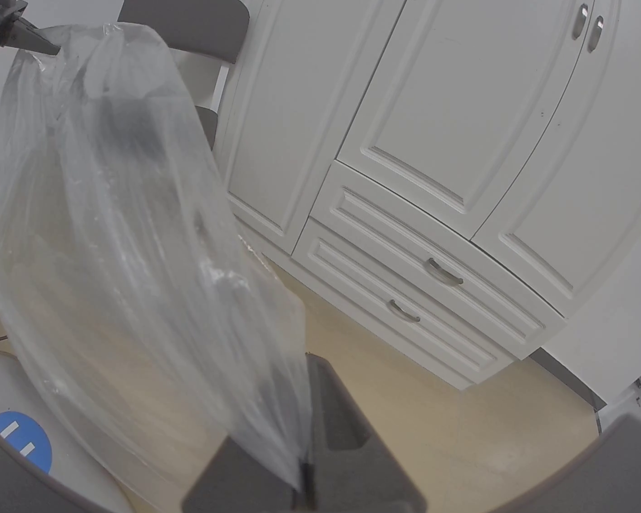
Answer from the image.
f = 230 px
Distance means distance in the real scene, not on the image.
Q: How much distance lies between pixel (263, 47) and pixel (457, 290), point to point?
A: 857 mm
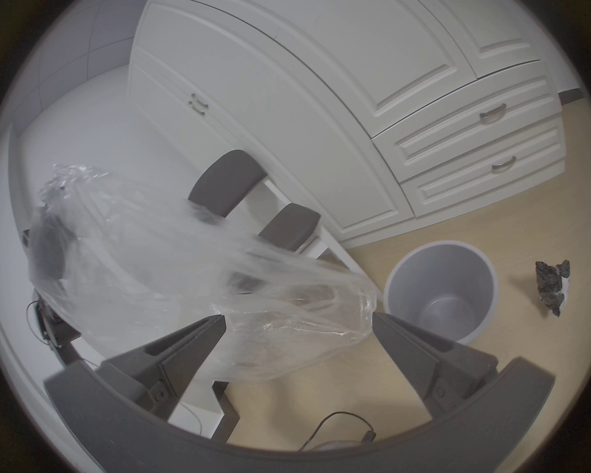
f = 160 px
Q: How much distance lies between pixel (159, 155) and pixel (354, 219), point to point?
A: 1216 mm
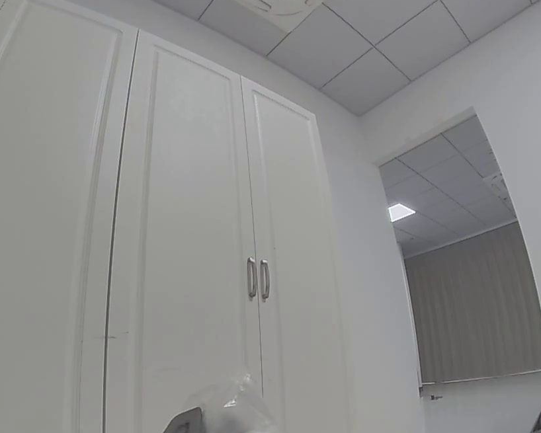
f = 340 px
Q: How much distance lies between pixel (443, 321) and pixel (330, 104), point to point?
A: 5470 mm
